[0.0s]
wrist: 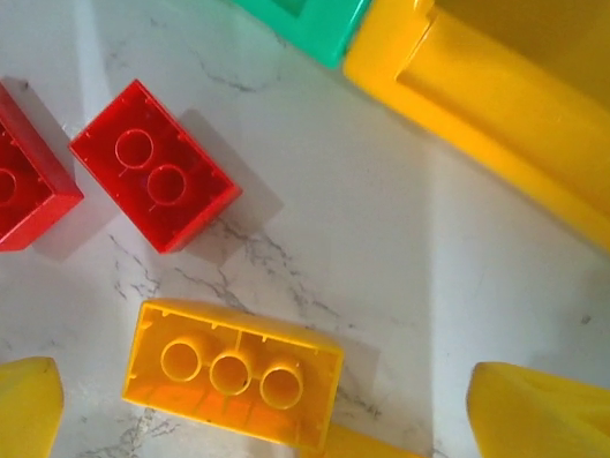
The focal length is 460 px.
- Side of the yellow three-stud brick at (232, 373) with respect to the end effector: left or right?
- left
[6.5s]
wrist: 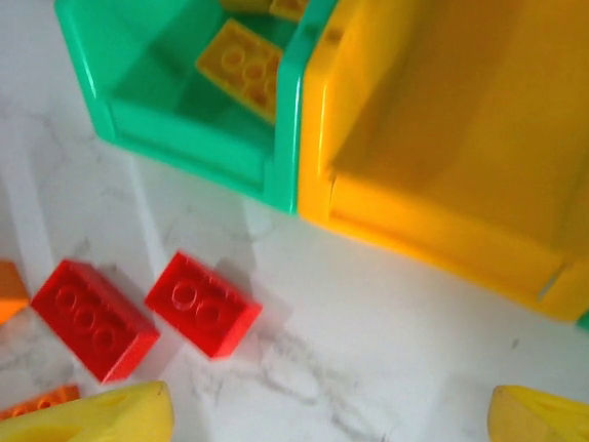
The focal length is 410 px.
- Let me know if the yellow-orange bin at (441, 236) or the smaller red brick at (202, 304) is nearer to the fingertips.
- the yellow-orange bin
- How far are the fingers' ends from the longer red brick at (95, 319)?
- roughly 16.3 cm
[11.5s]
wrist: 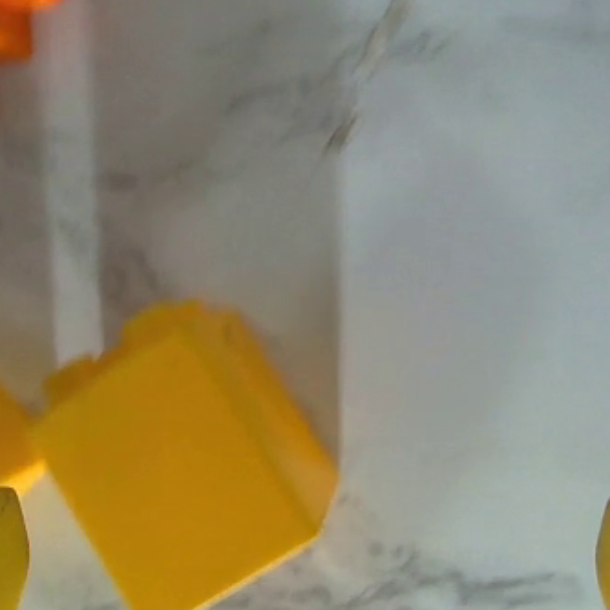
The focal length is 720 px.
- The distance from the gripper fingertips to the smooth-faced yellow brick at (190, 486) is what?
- roughly 2.2 cm
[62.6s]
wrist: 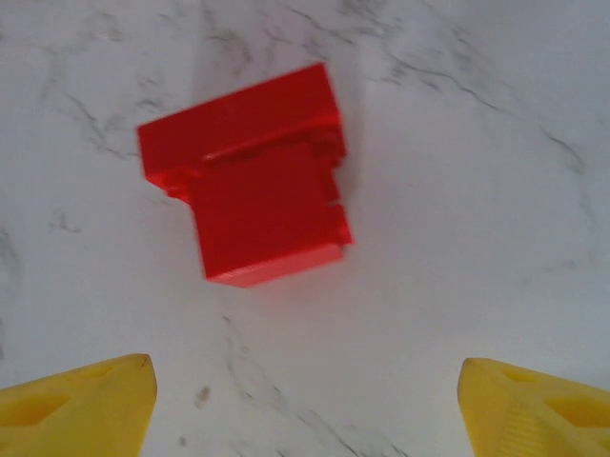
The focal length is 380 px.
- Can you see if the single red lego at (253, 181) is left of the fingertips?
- yes
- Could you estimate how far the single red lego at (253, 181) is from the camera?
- roughly 10.8 cm
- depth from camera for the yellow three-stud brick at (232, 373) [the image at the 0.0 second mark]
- roughly 14.1 cm
